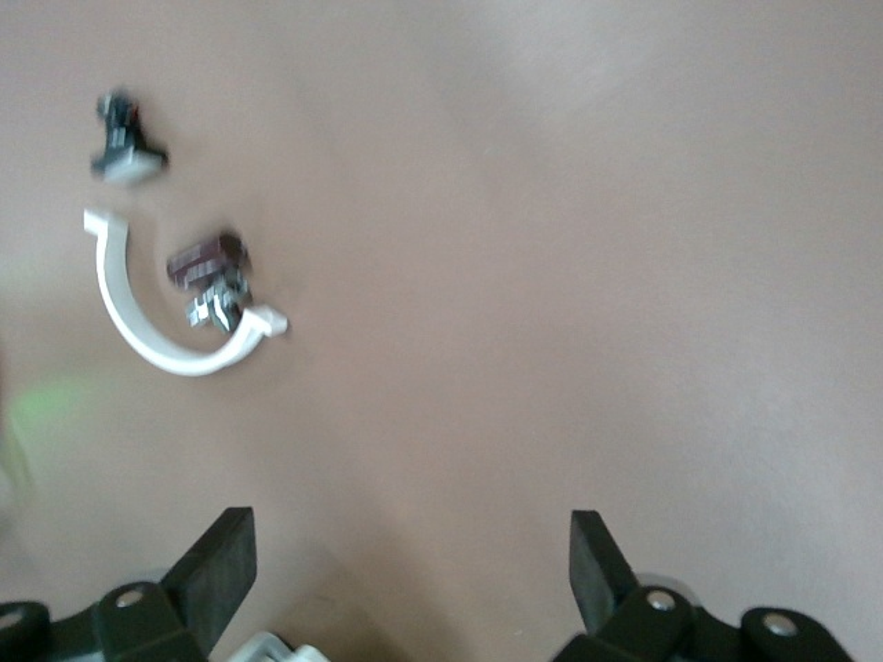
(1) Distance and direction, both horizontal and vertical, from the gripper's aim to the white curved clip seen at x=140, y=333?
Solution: left: 262 millimeters / up: 38 millimeters
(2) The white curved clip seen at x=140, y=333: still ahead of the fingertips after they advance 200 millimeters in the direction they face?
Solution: yes
